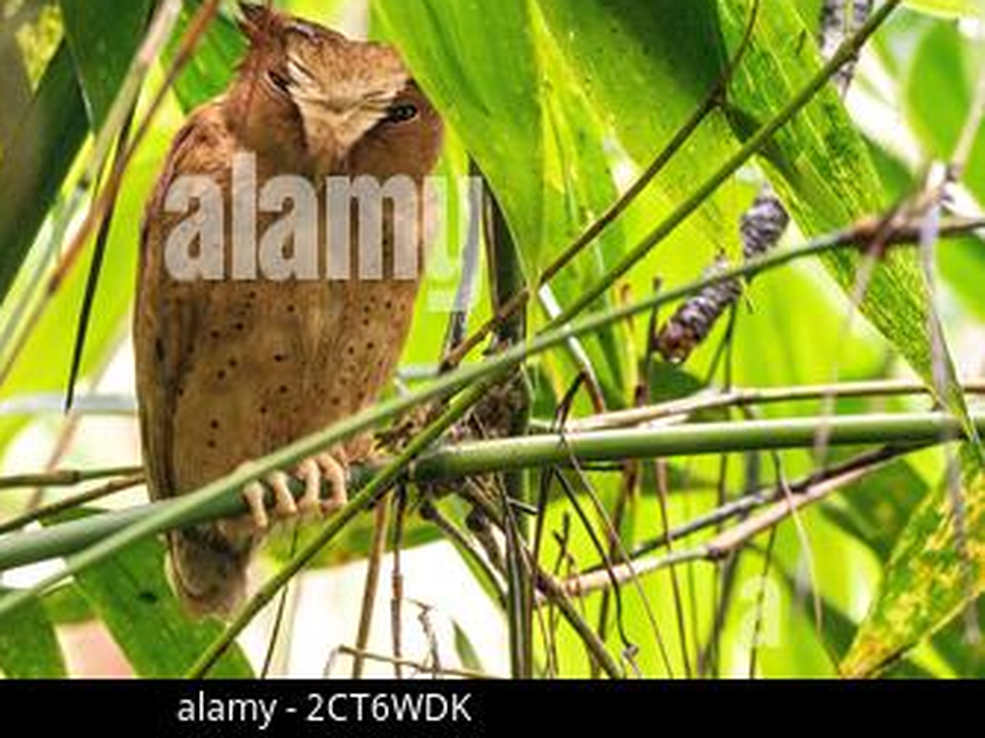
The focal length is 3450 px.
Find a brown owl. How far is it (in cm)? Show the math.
Position in the image: (277, 277)
Opposite edges: (195, 613), (336, 36)
Size in pixels = sqrt((336 - 195)**2 + (613 - 36)**2) = 594 px
True size ~ 18.0 cm
Depth = focal length * true size / size in pixels = 3450 * 18.0 / 594 = 104.5 cm
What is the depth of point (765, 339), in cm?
121.3
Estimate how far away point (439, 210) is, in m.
1.058
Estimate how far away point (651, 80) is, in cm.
87.8
